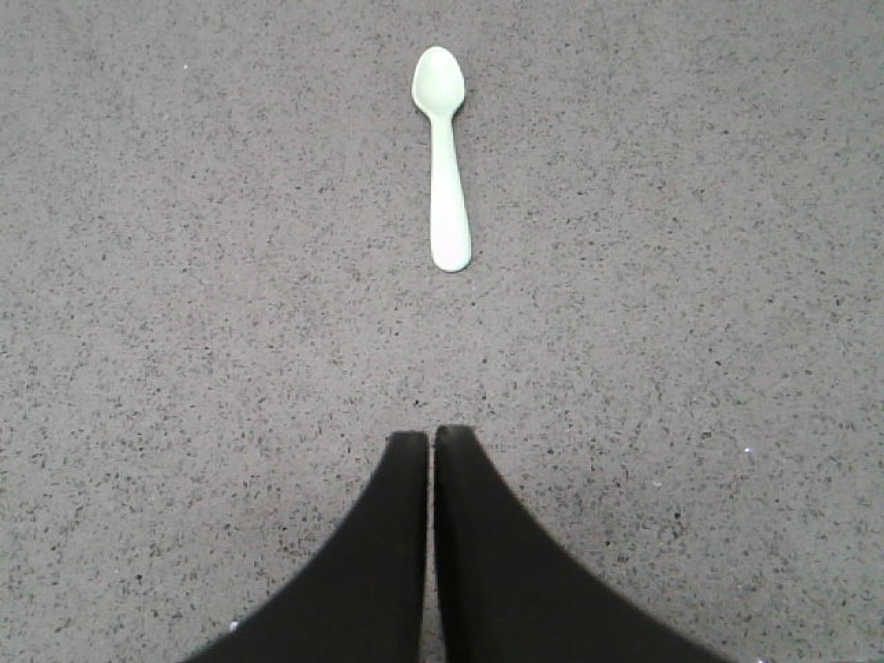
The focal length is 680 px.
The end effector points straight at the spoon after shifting 1.2 cm to the right and 3.9 cm up.
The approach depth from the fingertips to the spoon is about 34.1 cm.
